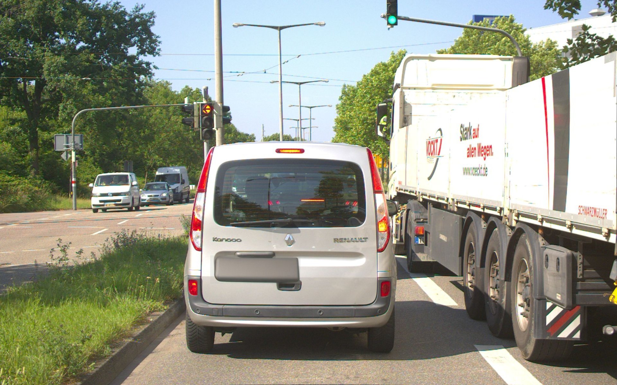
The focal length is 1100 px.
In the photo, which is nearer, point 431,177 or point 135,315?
point 135,315

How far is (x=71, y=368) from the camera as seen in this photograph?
718cm

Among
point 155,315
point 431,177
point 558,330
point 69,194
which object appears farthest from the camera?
point 69,194

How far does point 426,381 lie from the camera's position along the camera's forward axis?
8256 mm

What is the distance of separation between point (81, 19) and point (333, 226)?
66.7 metres

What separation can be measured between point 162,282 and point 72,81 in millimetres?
60471

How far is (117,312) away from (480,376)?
3.44 meters

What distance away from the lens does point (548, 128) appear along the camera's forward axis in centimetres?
800

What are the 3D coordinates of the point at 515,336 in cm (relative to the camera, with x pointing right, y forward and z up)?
(188, 994, -133)

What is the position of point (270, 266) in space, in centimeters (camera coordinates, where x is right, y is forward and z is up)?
(-28, 879, -61)

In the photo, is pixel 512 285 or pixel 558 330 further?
pixel 512 285

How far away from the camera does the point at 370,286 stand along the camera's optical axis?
8.76 metres

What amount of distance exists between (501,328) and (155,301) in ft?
11.1

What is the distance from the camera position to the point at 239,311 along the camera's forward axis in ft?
28.7

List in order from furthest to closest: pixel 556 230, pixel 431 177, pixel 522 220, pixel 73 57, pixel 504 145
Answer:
pixel 73 57 → pixel 431 177 → pixel 504 145 → pixel 522 220 → pixel 556 230

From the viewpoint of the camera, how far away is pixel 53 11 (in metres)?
72.2

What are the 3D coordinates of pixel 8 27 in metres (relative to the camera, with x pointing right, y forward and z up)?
(-19.27, 71.13, 10.39)

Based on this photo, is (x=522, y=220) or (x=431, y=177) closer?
(x=522, y=220)

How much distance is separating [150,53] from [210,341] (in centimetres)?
7269

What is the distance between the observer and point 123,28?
7844 cm

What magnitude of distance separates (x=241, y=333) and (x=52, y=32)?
69281 mm

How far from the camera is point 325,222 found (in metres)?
8.84

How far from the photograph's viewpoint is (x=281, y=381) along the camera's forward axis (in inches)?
318
